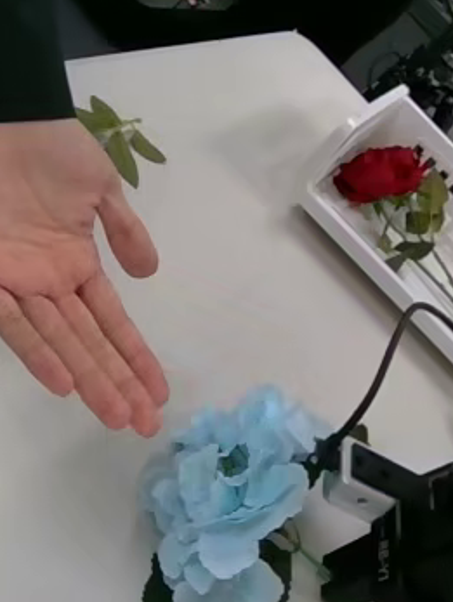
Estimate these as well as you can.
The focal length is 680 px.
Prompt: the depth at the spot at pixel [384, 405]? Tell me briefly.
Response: The distance from the camera to the spot at pixel [384, 405] is 687 mm.

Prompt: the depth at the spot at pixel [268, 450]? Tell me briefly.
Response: The distance from the camera to the spot at pixel [268, 450] is 434 mm.

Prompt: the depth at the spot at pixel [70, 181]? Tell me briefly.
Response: The distance from the camera to the spot at pixel [70, 181] is 329 mm.

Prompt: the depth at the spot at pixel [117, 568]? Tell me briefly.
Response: The distance from the camera to the spot at pixel [117, 568] is 433 mm.

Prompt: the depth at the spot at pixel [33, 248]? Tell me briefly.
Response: The distance from the camera to the spot at pixel [33, 248] is 331 mm.

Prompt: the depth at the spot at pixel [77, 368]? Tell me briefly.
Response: The distance from the camera to the spot at pixel [77, 368] is 343 mm.

